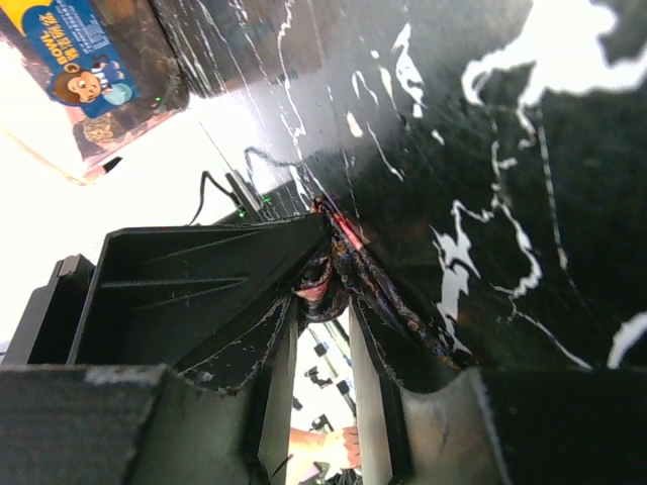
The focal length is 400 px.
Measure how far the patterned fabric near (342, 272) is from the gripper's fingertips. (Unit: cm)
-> 1.2 cm
